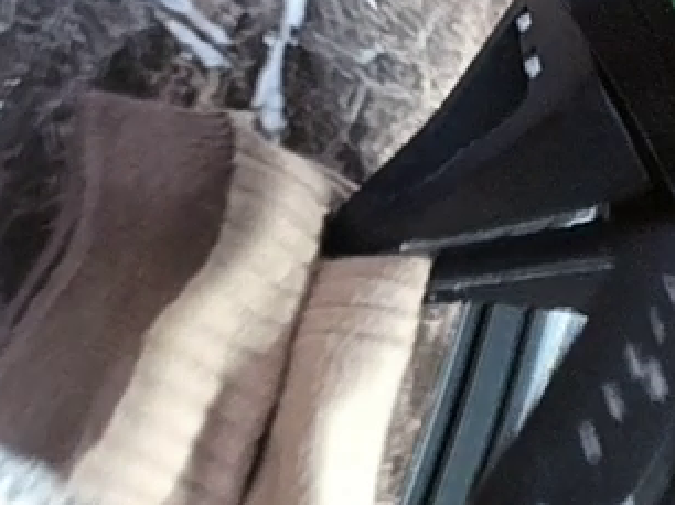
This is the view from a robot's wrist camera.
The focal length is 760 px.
Which is the closer of the two, the spot at pixel (100, 358) or the spot at pixel (631, 40)? spot at pixel (631, 40)
what's the real distance the spot at pixel (631, 40) to the spot at pixel (100, 358)
Give it in cm. Round it. Digits only. 10
How much distance separates the camera from the spot at pixel (290, 289)? Give it in cm. Round it. Digits only. 15
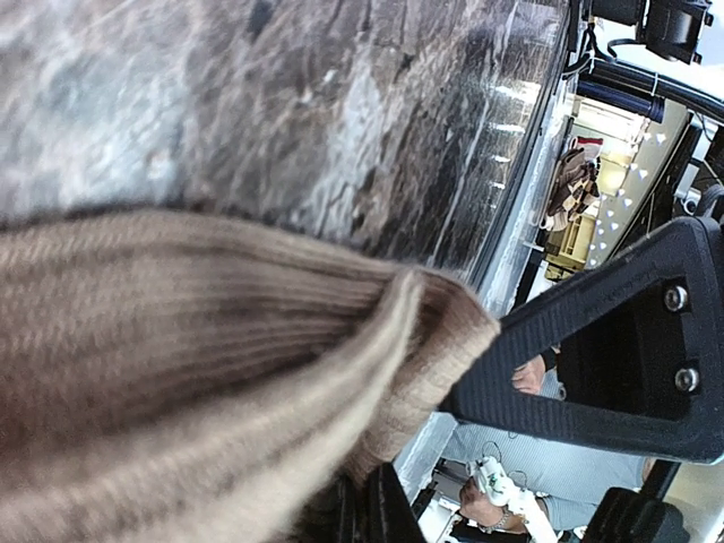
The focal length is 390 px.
Which is the closer of the two, the spot at pixel (570, 19) or the spot at pixel (492, 66)? spot at pixel (492, 66)
what's the real distance the spot at pixel (66, 472) to the spot at pixel (382, 321)
Give it in cm. Round it. Digits only. 5
How much distance separates the camera from the spot at pixel (457, 321)? Give it in cm. Round it. Digits only. 8
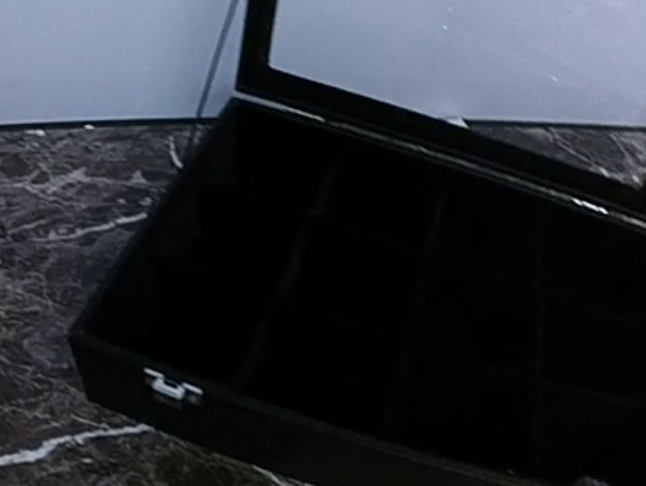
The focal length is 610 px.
Which is the closer of the two, the spot at pixel (523, 375) or the spot at pixel (281, 68)? spot at pixel (523, 375)
what's the real distance the spot at pixel (466, 36) to the spot at pixel (281, 68)
Give it in cm. Round it. Digits only. 15
How much distance separates the camera from the spot at pixel (212, 161)? Give it in cm. Round it. Digits only. 43
